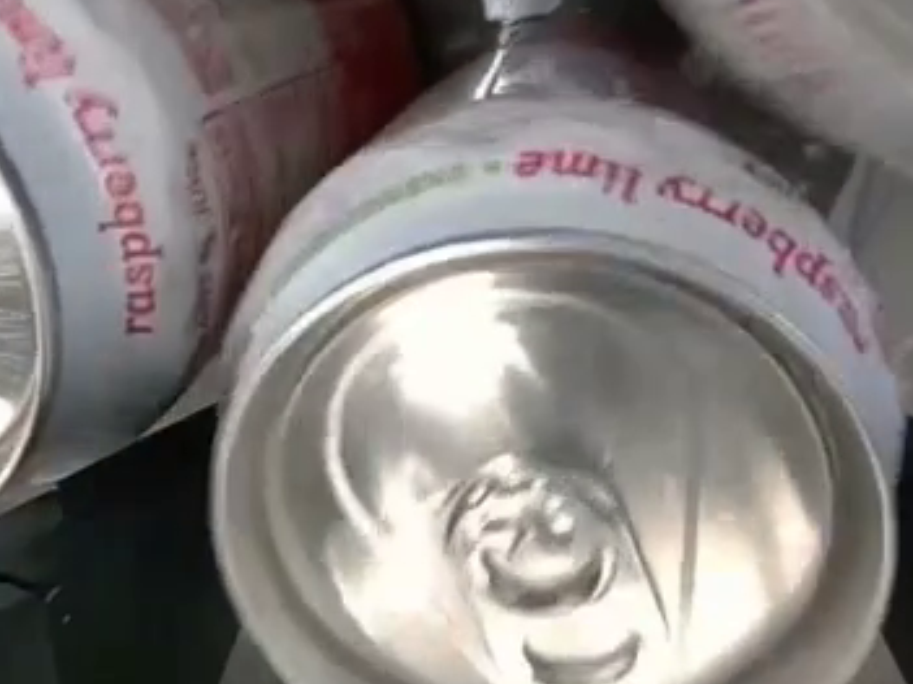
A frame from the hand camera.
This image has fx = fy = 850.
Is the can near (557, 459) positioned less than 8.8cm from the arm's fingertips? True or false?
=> true
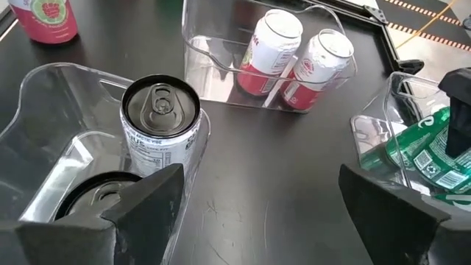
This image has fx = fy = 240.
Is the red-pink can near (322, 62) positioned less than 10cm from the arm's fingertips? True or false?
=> false
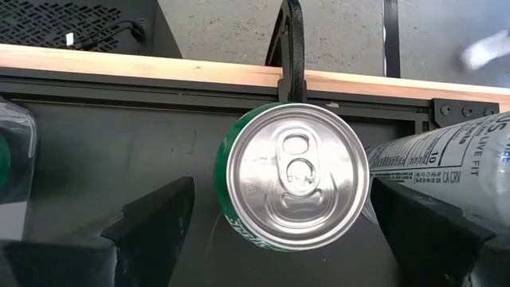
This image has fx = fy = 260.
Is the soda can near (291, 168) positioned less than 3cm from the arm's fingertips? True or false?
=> true
